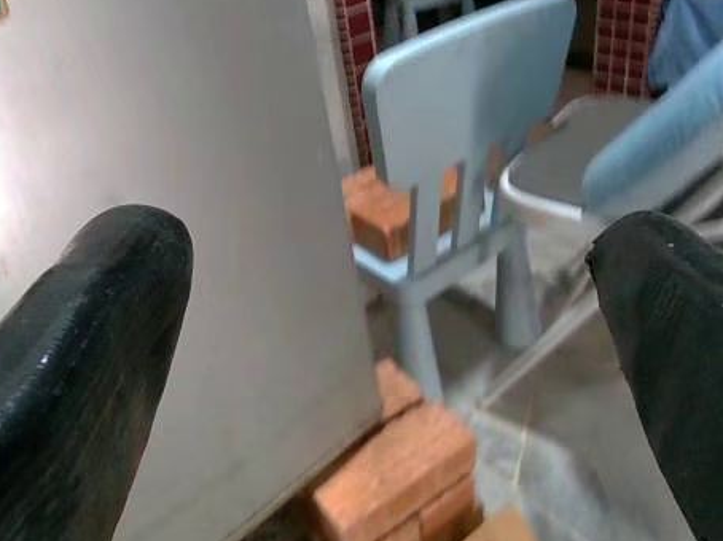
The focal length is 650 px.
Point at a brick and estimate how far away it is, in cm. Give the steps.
Location: (422, 452)
Edge pixels: (323, 526), (463, 423)
Apparent size = sqrt((463 - 323)^2 + (526 - 423)^2) = 174 px
Real size: about 21.7 cm
Distance = focal length * real size / apparent size = 650 * 21.7 / 174 = 81.1 cm
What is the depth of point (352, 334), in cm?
76.2
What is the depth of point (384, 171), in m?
0.82
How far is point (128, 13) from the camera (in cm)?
47.1
